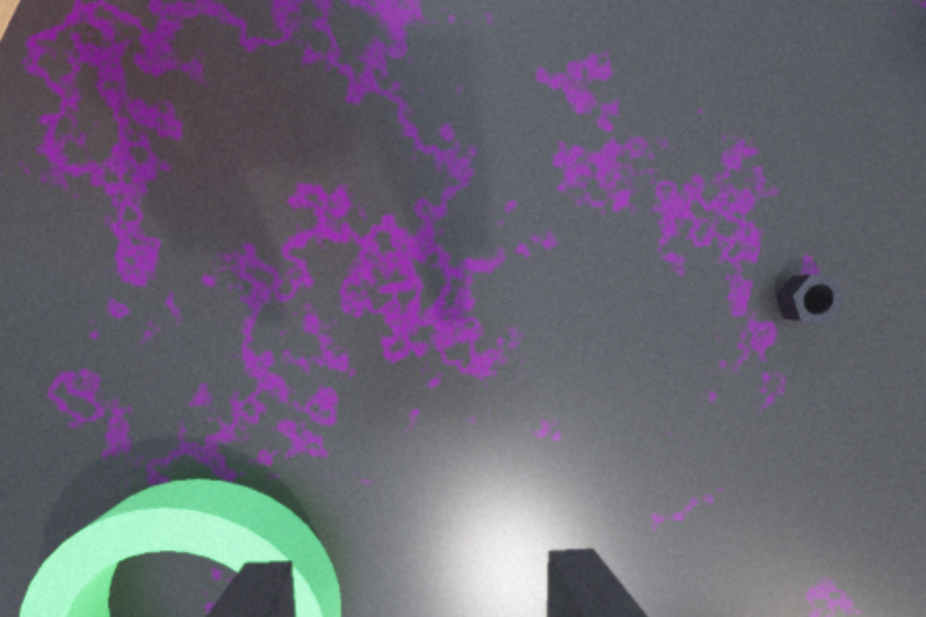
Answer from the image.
(1) Where along the depth axis is the roll of tape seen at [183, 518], counting from the camera?
Solution: 6.1 inches
(2) Which way, up or down in the wrist camera picture, should the jaws move so they point straight at the nut?
Solution: up
(3) What forward advance puts the fingertips level with the nut?
Solution: 3.1 inches
